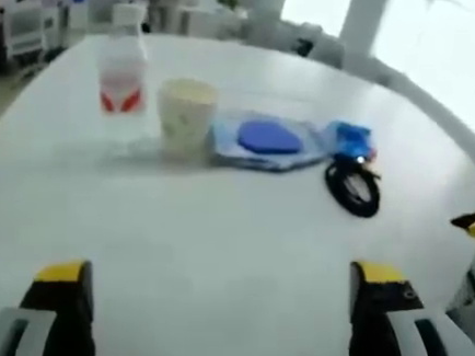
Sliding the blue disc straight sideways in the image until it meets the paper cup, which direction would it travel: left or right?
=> Left
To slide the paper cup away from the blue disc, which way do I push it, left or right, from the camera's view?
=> Left
